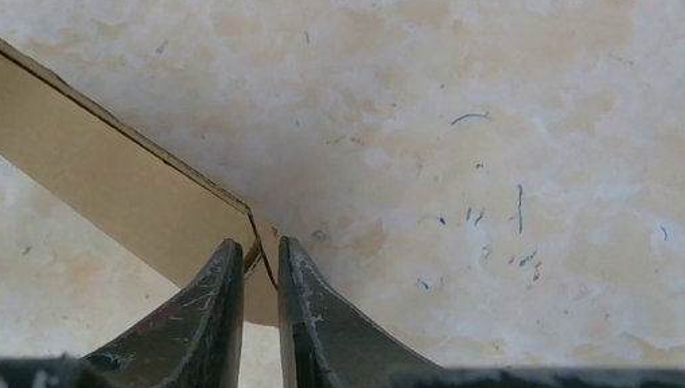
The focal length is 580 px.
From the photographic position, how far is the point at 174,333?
85 millimetres

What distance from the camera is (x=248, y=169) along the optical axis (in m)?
0.32

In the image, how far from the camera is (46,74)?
196 mm

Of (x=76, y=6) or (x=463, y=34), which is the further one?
(x=76, y=6)

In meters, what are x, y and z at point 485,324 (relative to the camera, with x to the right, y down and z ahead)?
(0.067, 0.062, 0.292)

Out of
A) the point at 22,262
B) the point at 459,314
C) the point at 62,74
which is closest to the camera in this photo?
the point at 459,314

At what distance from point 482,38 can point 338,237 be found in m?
0.14

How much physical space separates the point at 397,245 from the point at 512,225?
2.27 inches

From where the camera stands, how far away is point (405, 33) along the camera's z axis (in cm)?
33.8

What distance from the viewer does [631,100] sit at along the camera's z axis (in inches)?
12.51

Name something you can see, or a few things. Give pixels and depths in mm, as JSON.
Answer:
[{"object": "box wall", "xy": [49, 148], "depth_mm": 187}]

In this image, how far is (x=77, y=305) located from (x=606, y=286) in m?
0.27

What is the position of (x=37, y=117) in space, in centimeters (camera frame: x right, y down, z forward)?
(-10.6, -2.6, 18.9)

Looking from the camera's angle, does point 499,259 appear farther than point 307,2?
No

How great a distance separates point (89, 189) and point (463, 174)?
0.641 ft

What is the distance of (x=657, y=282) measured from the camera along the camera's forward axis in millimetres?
292

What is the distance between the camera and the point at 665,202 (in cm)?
30.2

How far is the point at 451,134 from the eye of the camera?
0.32 m
